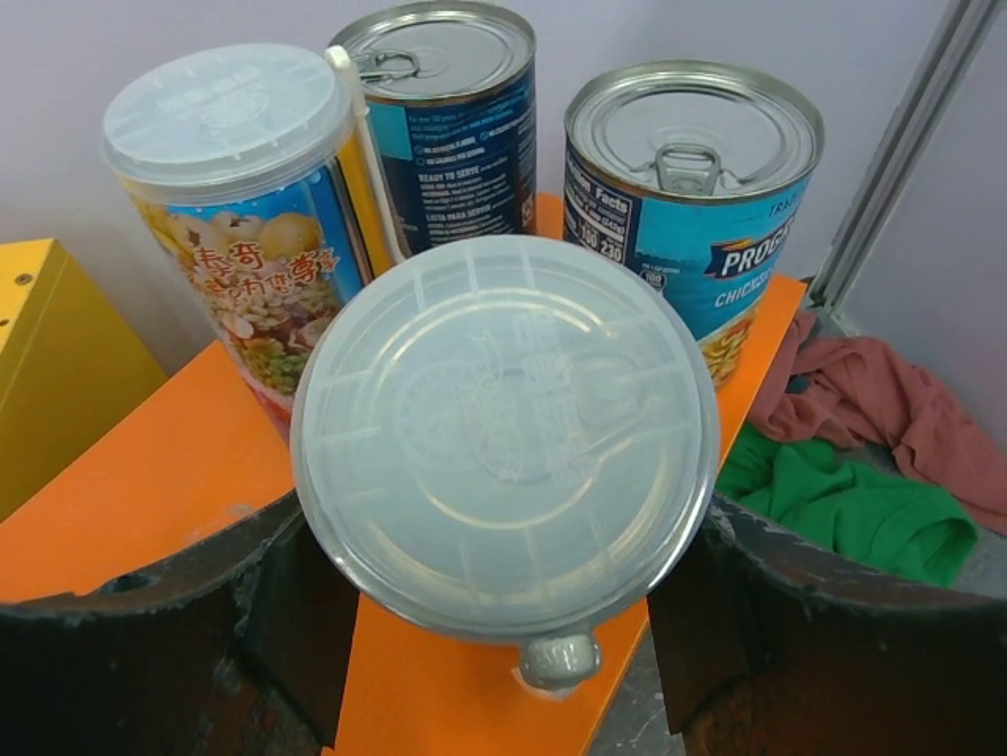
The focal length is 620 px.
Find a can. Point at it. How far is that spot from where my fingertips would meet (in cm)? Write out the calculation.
Where the fingertips would meet: at (503, 456), depth ~ 14.9 cm
Can: at (694, 156), depth ~ 19.8 cm
Ahead = object depth - fingertip depth = 19.8 - 14.9 = 4.9 cm
Right of the fingertips ~ 6.1 cm
Down from the fingertips ~ -9.1 cm
Straight-line distance = sqrt(ahead**2 + right**2 + down**2) = sqrt(4.9**2 + 6.1**2 + (-9.1)**2) = 12.0 cm
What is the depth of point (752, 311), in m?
0.23
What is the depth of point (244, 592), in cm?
7.6
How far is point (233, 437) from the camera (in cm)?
26.6
